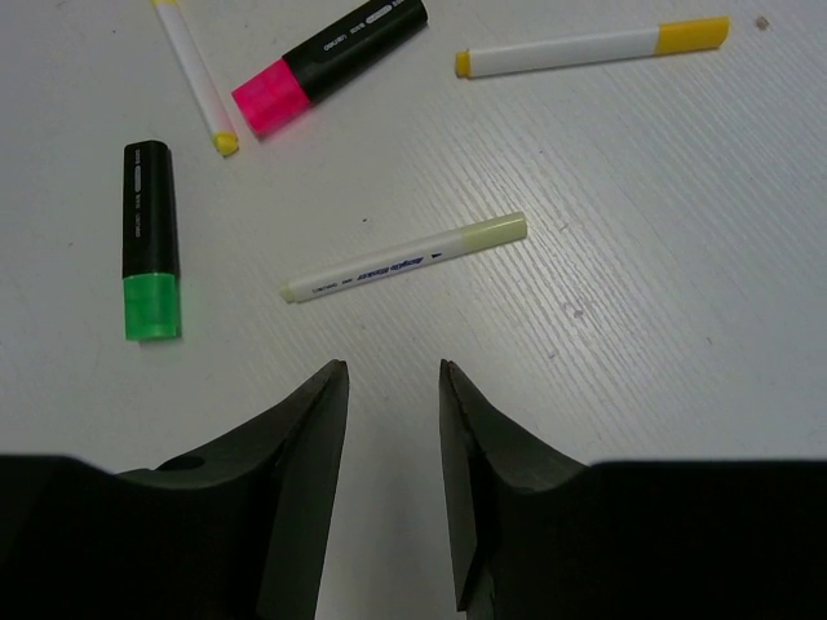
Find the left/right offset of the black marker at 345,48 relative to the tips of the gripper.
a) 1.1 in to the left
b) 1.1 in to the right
a
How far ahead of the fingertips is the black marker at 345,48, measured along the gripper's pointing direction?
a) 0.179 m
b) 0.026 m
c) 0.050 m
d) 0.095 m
a
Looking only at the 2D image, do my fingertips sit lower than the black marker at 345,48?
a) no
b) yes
b
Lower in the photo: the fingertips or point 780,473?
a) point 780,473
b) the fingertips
a
